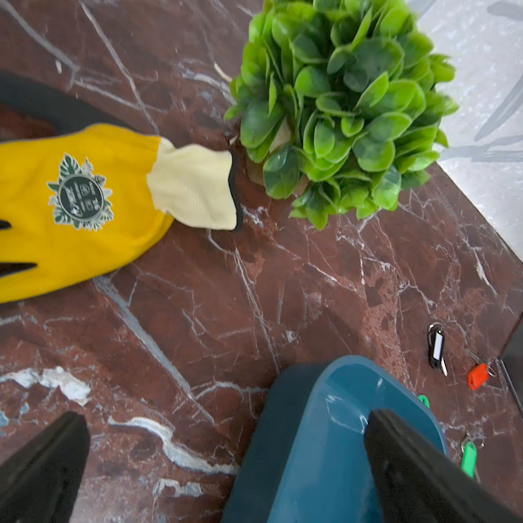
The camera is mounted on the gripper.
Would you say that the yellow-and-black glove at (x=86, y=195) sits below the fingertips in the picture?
No.
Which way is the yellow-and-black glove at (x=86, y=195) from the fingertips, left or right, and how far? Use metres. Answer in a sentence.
To line the gripper up with the yellow-and-black glove at (x=86, y=195), it needs to move 0.093 metres left.
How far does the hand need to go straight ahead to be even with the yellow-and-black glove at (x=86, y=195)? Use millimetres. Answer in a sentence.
Only counting the approach direction, the yellow-and-black glove at (x=86, y=195) is forward of the fingertip plane by 130 millimetres.
